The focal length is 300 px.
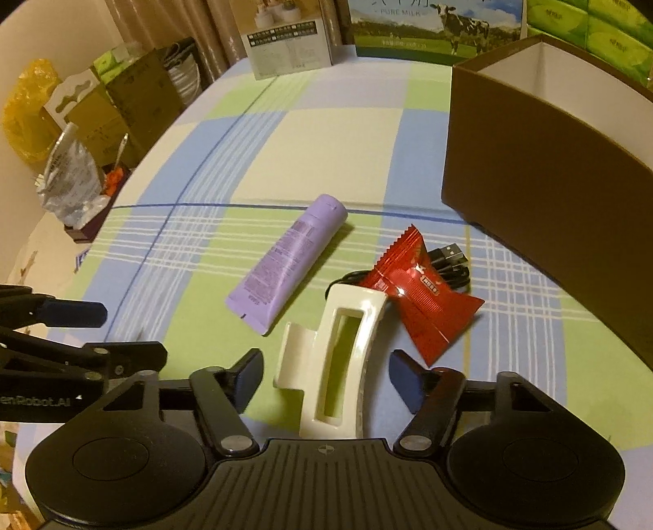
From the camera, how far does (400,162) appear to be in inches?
10.37

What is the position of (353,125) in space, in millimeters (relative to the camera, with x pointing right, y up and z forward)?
(31, 173, 305)

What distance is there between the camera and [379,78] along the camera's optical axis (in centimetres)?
36.2

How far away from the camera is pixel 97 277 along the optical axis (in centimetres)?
26.5

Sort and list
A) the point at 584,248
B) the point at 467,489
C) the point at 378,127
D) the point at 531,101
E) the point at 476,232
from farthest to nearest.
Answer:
the point at 378,127
the point at 476,232
the point at 584,248
the point at 531,101
the point at 467,489

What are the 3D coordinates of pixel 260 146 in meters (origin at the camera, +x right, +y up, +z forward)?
(-0.073, 0.152, 0.314)

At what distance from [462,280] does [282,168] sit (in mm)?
202

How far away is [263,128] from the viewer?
33.5 centimetres

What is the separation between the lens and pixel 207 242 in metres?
0.255

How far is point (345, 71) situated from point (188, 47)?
45.19 inches

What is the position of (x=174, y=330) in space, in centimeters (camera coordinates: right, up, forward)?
(-11.7, -3.7, 21.5)

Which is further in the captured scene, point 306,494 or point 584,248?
point 584,248

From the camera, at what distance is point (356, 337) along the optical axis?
15.0 centimetres

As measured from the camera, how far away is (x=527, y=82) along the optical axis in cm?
22.3

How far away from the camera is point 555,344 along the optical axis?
0.158 m

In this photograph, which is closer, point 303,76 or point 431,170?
point 431,170

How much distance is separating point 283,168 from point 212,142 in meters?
0.134

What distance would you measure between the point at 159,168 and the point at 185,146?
0.047 m

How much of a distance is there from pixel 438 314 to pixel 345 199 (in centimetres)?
13.6

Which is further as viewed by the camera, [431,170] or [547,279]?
[431,170]

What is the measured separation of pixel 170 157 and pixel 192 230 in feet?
0.547

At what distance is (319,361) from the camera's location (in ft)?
0.489

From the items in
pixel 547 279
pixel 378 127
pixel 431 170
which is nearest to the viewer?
pixel 547 279
